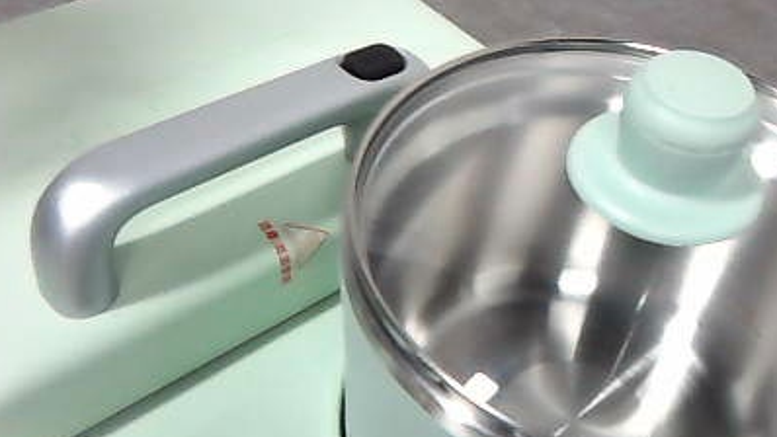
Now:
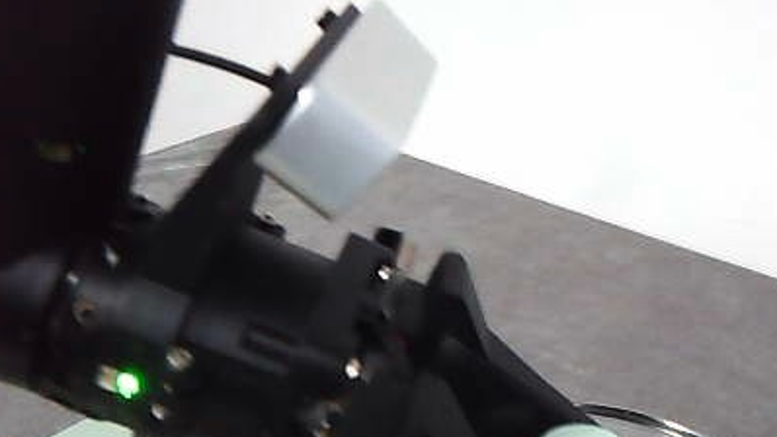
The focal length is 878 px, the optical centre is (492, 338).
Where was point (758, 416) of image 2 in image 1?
out of view
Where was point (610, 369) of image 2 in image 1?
hidden
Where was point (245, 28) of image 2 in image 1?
out of view
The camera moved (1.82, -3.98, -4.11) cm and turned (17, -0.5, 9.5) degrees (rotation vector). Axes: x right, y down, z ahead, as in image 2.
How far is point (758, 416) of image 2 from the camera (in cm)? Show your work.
In image 1: out of view, so can't triangulate
Depth ≈ 57.0 cm
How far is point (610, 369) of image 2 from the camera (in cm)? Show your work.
In image 1: hidden, so can't triangulate
Depth ≈ 61.4 cm
